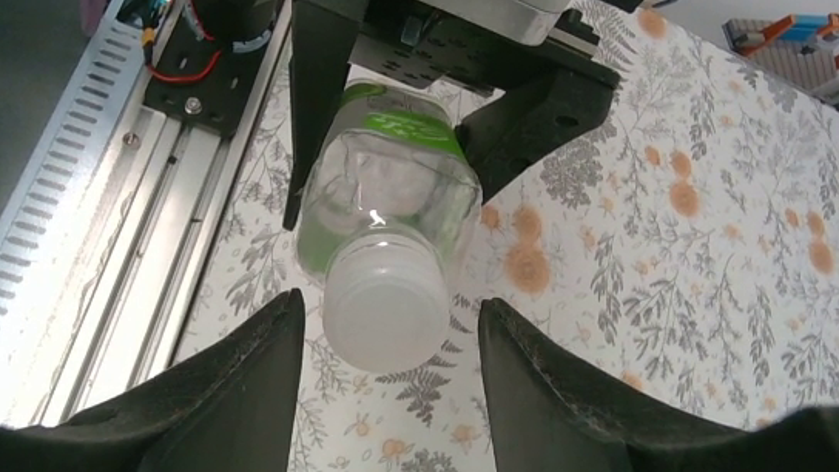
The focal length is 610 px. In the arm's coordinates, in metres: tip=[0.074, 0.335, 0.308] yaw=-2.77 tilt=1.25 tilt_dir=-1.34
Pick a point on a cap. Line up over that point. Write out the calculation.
Cap: pixel (387, 312)
Where the gripper would land: (390, 310)
Offset right in the image: about -0.004 m
Offset up in the image: about -0.003 m
Image right, in the arm's axes = (cos(yaw), sin(yaw)) = (cos(-2.77), sin(-2.77)) = (-0.932, -0.363)
Image up, in the arm's axes = (-sin(yaw), cos(yaw)) = (0.363, -0.932)
Move = offset right * image right + offset up * image up = -0.004 * (-0.932, -0.363) + (-0.003) * (0.363, -0.932) = (0.003, 0.004) m
New position = tip + move = (0.074, 0.335) + (0.003, 0.004) = (0.077, 0.339) m
Distance to move = sqrt(0.003^2 + 0.004^2) = 0.005 m
Lined up already (within 0.02 m)? 0.005 < 0.02, so yes
